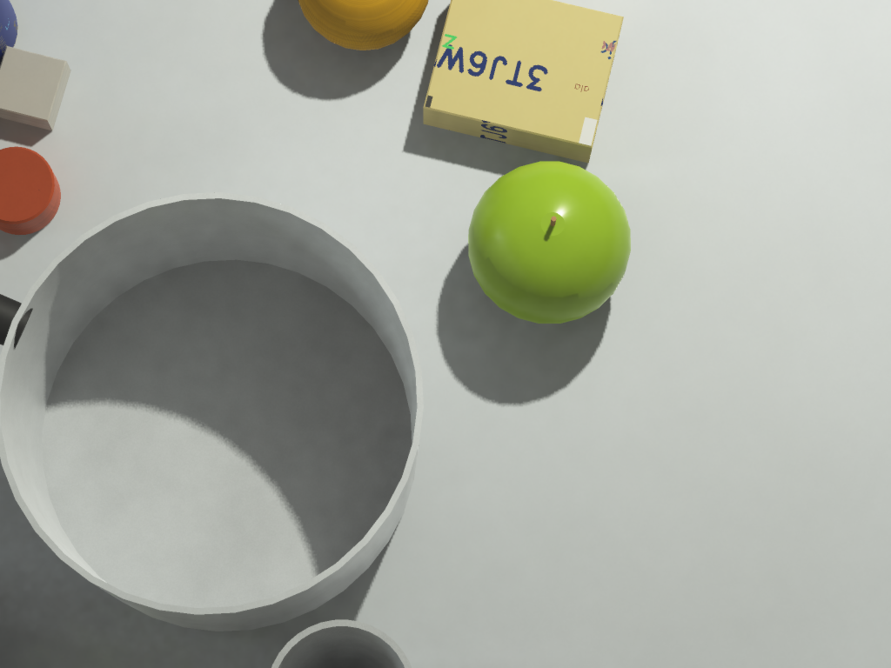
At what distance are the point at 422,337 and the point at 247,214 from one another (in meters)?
0.132

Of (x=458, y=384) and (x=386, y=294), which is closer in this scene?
(x=386, y=294)

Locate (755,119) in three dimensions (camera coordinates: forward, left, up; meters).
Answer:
(1.337, -0.163, 0.112)

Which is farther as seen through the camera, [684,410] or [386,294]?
[684,410]

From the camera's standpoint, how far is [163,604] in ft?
3.831

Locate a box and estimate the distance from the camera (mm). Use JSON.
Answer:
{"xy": [524, 73], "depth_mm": 1310}

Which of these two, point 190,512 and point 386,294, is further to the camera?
point 190,512

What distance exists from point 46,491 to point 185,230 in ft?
0.498

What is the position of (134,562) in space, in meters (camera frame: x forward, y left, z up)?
(1.283, 0.156, -0.115)

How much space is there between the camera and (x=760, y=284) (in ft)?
4.328

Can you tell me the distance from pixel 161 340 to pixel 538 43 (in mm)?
247

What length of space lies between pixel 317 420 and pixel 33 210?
18.0 cm

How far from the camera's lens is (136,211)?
120.6 centimetres

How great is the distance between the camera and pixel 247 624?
1247 millimetres

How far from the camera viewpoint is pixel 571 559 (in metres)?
1.289

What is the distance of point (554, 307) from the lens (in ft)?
4.134

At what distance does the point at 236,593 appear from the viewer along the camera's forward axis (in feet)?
4.199

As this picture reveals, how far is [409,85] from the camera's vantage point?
1.340m
